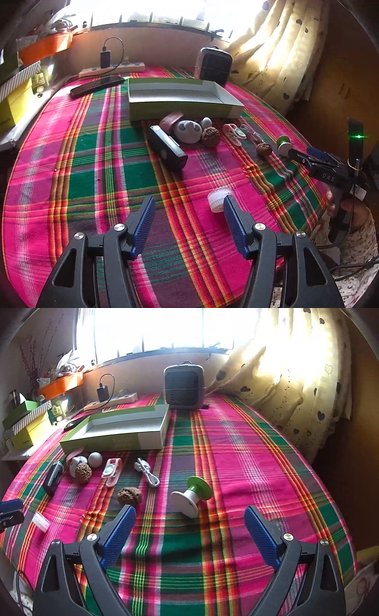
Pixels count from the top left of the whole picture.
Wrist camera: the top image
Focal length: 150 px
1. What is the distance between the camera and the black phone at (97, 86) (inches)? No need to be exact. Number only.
12
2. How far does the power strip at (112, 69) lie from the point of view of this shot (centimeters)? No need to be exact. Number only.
39
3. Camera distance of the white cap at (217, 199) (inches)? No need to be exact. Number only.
6
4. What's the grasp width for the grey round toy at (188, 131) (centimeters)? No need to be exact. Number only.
4
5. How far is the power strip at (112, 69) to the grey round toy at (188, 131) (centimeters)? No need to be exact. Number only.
43
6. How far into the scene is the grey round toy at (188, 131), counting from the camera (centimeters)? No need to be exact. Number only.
22
